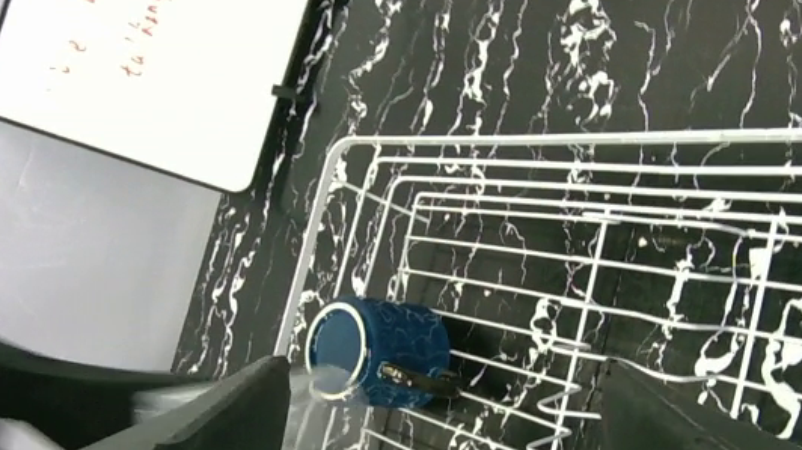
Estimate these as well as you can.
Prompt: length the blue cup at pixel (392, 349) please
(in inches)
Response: That's around 4.5 inches.

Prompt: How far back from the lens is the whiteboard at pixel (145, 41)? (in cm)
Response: 67.1 centimeters or so.

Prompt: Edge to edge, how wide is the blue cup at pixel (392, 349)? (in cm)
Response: It's about 8.0 centimeters across.

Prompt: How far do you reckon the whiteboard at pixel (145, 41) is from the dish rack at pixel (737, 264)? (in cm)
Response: They're about 66.7 centimeters apart.

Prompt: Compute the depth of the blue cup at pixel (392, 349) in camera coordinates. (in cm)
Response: Roughly 43.7 centimeters from the viewpoint.

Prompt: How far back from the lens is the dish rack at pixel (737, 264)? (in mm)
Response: Its depth is about 386 millimeters.

